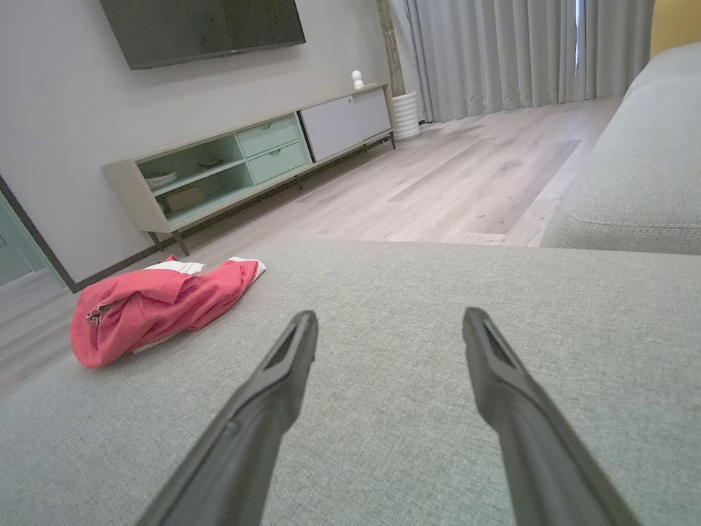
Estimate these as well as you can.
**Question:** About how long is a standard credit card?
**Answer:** A standard credit card is about 8.6 centimetres long.

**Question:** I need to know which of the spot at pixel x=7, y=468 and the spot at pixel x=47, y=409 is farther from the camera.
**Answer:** The spot at pixel x=47, y=409.

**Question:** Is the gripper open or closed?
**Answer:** It is open

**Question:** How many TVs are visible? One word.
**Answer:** One

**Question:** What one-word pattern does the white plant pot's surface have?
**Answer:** Ribbed

